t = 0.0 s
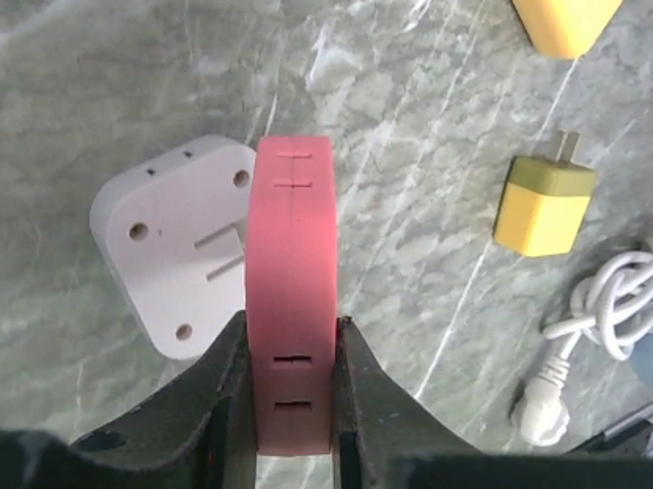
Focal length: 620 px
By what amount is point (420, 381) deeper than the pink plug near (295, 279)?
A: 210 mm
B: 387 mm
A
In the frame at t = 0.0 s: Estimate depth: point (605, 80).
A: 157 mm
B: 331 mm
B
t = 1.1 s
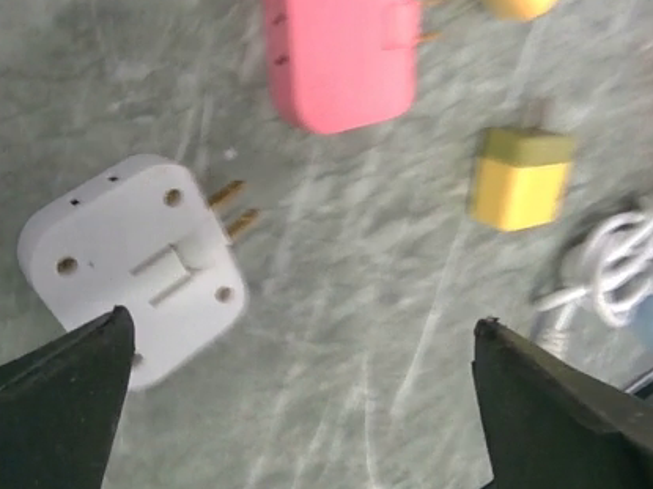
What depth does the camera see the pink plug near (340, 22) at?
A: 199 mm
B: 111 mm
A
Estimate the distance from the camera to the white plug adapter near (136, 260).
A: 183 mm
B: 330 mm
A
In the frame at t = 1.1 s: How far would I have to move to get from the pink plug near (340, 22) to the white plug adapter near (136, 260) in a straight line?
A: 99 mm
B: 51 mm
A
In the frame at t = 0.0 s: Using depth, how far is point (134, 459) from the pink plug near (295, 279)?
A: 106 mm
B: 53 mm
B
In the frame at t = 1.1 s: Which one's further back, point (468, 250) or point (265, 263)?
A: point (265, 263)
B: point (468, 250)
B
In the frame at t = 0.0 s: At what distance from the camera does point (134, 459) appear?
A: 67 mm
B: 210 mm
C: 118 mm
A
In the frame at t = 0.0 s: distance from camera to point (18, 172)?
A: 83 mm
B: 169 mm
B
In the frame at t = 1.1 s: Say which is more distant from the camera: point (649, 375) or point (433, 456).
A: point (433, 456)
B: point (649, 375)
B
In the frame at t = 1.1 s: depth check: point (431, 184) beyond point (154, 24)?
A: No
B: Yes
B
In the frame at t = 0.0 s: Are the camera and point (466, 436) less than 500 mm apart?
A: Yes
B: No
A
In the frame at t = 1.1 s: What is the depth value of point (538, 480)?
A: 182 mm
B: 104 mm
B
